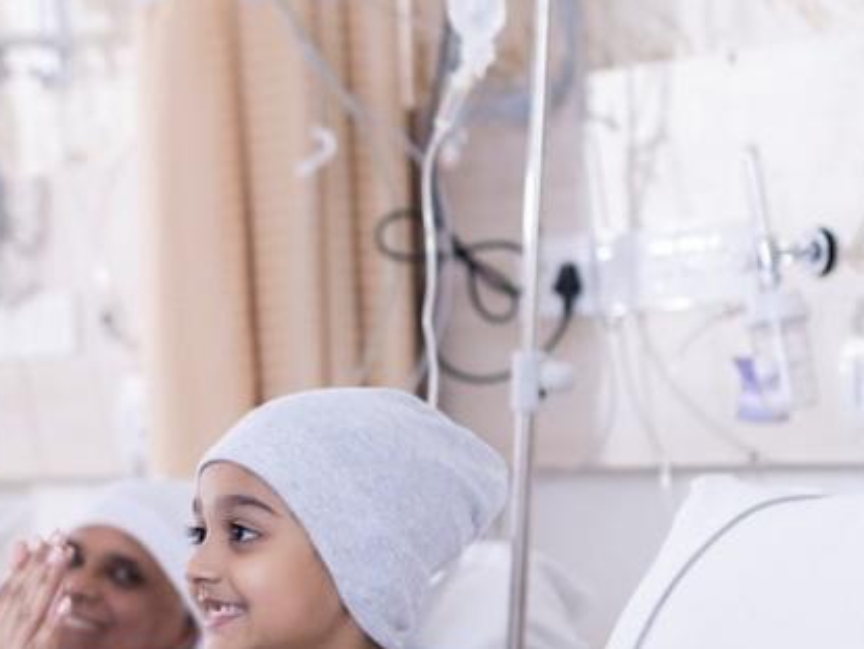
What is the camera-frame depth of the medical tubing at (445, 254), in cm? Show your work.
Edge pixels: (372, 227), (519, 300)
Real size across the line of sight ≈ 21.6 cm
Apparent size = √((519 − 372)² + (300 − 227)²) = 164 px
Focal length ≈ 2730 px
Distance from the camera = focal length × real size / apparent size = 2730 × 21.6 / 164 = 359.6 cm
